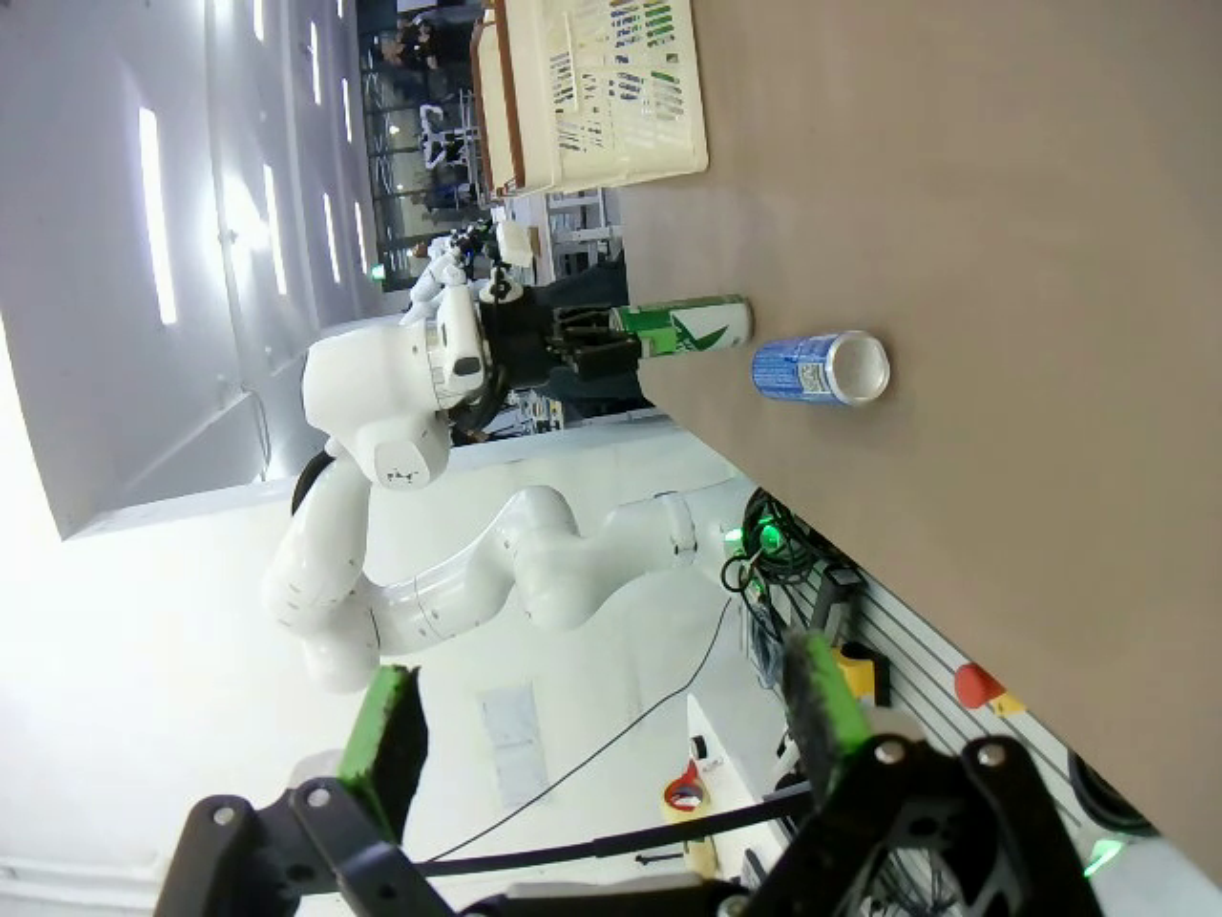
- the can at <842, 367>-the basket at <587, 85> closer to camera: The can.
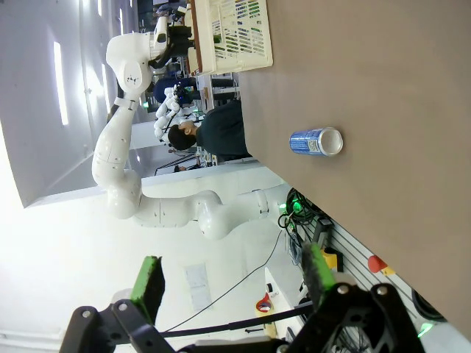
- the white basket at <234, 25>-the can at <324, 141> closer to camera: The can.
